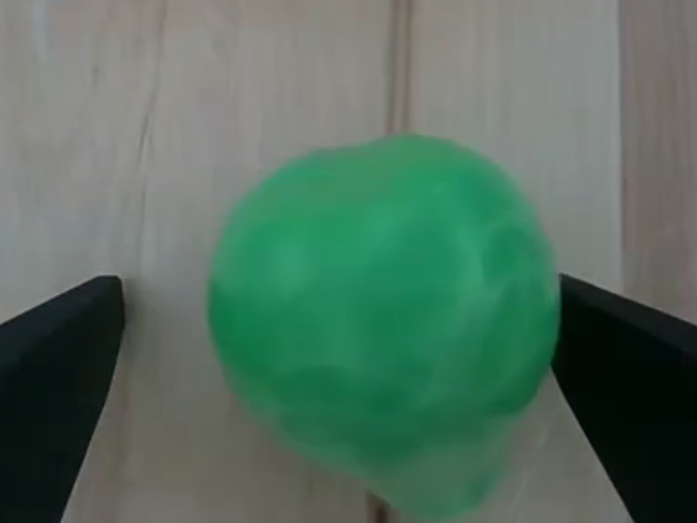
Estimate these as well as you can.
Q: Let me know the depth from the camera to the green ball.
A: 78 millimeters
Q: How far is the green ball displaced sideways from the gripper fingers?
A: 3 millimeters to the right
